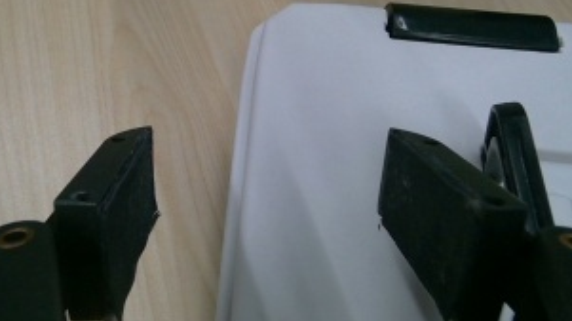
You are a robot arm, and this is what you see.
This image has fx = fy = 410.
Leave the rightmost of the two items and take the other. Which one gets taken, the black latch or the lid?
the lid

If I'm facing the camera, should I look to my right or left of the lid to find the black latch?
left

Scanning this photo from top to bottom, which of the black latch or the lid do you reach last?
the lid

